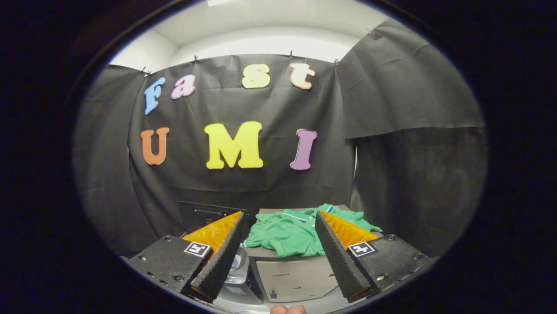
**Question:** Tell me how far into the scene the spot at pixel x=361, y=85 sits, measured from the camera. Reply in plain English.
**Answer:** Relative to the camera, the spot at pixel x=361, y=85 sits at a depth of 63.5 cm.

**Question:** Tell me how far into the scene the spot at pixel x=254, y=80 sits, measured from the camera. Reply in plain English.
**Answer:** Relative to the camera, the spot at pixel x=254, y=80 sits at a depth of 79.7 cm.

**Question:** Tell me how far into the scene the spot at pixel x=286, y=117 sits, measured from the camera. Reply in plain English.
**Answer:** Relative to the camera, the spot at pixel x=286, y=117 sits at a depth of 85.1 cm.

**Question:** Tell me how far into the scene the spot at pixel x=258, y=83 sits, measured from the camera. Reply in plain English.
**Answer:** Relative to the camera, the spot at pixel x=258, y=83 sits at a depth of 80.4 cm.

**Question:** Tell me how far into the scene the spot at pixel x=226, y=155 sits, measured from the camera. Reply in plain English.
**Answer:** Relative to the camera, the spot at pixel x=226, y=155 sits at a depth of 79.5 cm.

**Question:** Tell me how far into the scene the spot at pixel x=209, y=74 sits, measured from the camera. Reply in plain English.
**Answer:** Relative to the camera, the spot at pixel x=209, y=74 sits at a depth of 72.6 cm.

